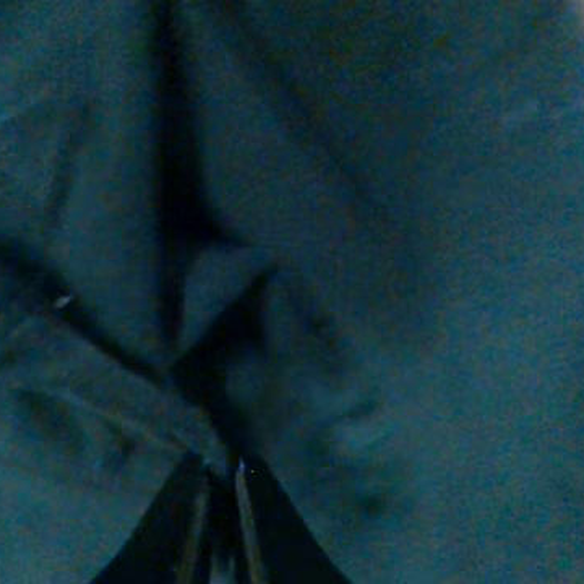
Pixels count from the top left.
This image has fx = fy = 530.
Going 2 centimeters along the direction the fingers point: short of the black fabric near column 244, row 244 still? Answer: Yes
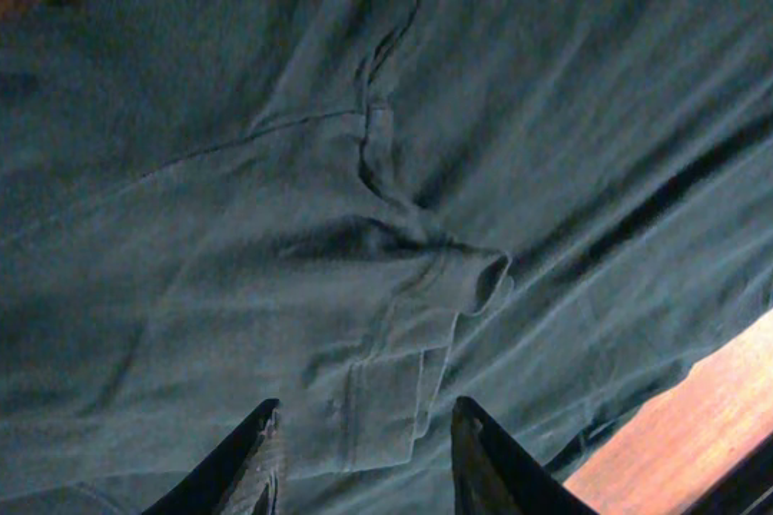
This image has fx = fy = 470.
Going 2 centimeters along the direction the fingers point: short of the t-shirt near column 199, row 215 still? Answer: Yes
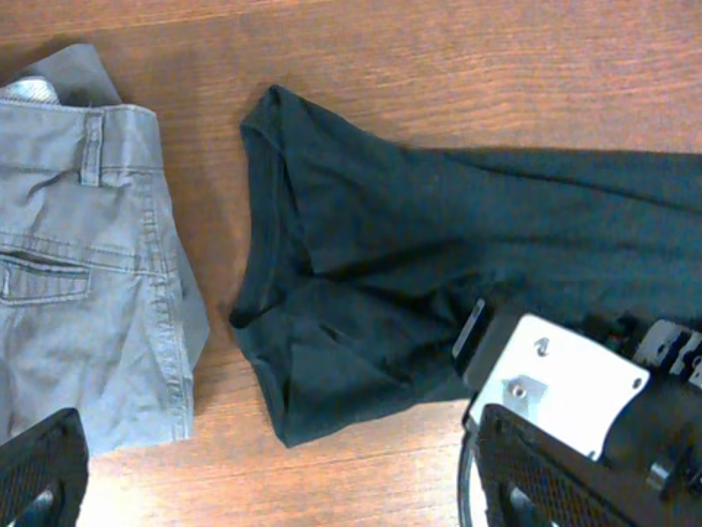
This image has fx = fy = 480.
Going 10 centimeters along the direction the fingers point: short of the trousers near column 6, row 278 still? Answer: Yes
